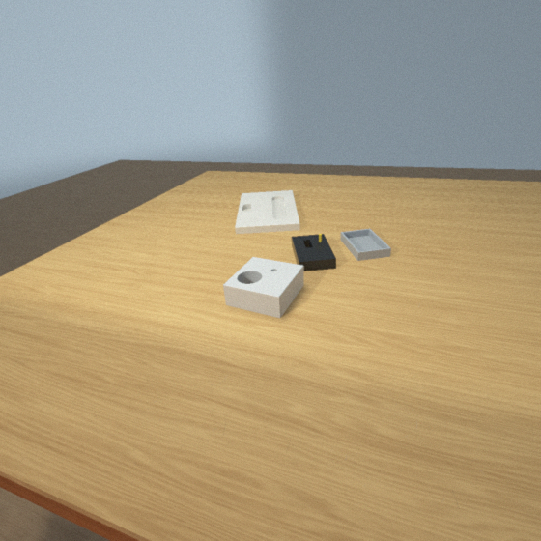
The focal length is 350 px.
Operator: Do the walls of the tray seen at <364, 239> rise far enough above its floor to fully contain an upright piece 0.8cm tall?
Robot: yes
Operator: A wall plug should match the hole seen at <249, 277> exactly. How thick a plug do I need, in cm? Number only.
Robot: 3.3
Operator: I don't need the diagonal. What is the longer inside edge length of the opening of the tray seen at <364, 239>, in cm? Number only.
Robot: 7.4
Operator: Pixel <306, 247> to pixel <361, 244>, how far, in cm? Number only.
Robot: 9.0
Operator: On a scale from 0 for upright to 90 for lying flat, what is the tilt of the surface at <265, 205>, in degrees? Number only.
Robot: 90
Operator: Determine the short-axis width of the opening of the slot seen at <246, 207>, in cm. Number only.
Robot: 1.8
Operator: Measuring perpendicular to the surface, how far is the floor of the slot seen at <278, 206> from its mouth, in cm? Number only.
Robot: 0.7
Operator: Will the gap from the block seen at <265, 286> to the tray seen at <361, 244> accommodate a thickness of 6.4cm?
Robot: yes
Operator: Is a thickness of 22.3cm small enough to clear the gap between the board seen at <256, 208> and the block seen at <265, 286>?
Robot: no
